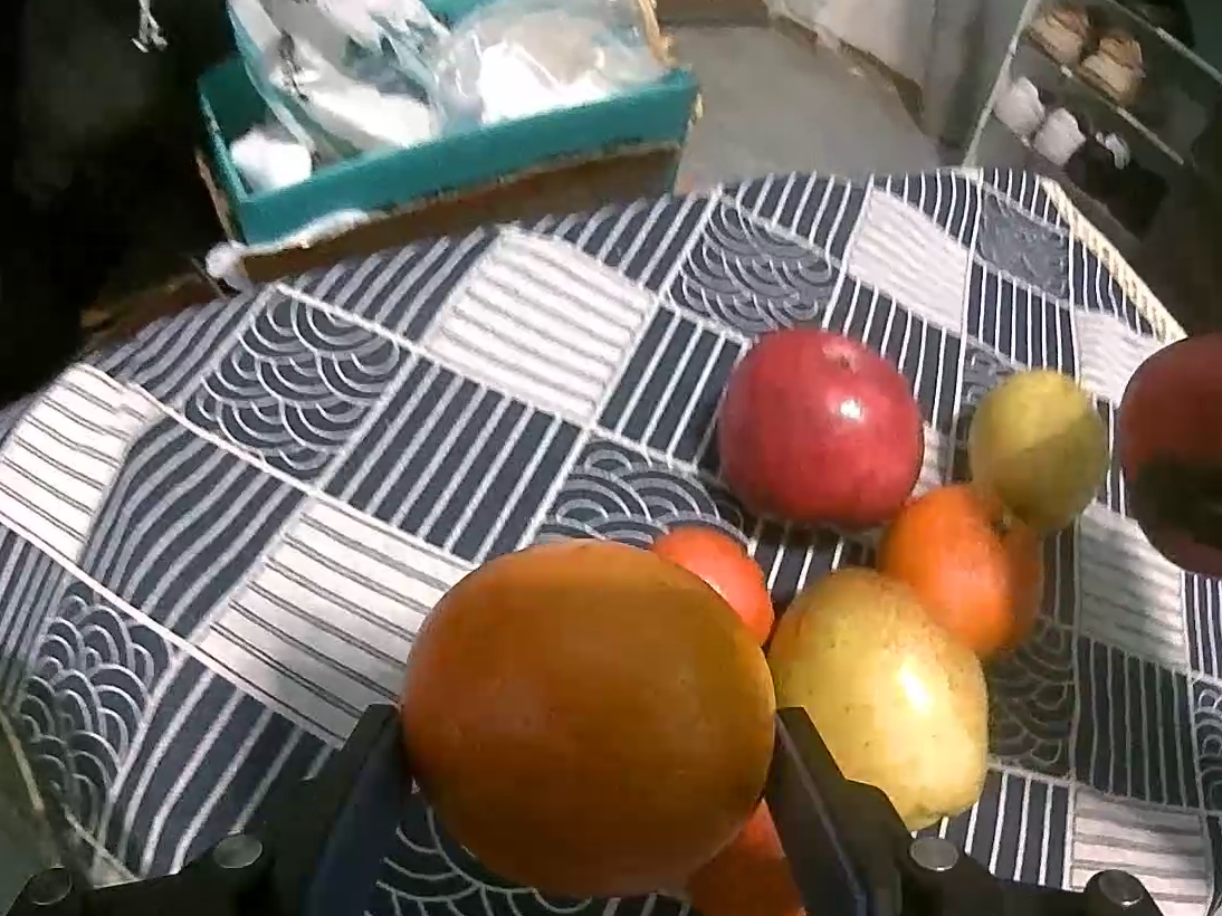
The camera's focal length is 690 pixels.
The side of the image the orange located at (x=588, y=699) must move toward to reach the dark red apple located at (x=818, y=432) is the right.
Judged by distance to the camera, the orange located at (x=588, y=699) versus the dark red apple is closer.
